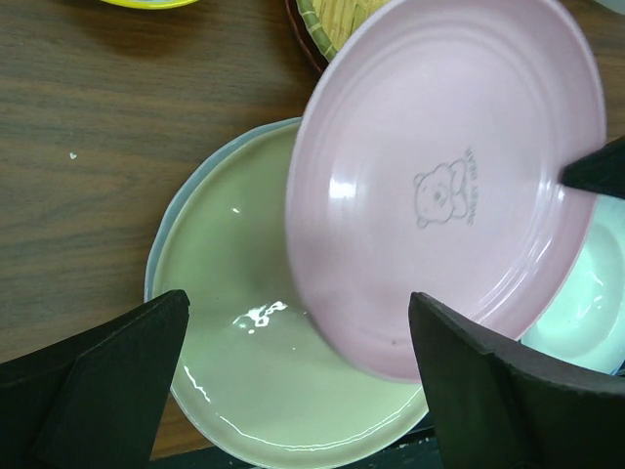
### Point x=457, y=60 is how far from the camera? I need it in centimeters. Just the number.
18.5

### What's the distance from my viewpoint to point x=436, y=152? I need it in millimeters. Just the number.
200

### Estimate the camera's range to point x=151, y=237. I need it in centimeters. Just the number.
23.2

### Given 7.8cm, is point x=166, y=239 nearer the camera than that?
No.

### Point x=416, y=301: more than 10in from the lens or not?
No.

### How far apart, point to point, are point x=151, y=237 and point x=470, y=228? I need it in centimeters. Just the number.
19.1

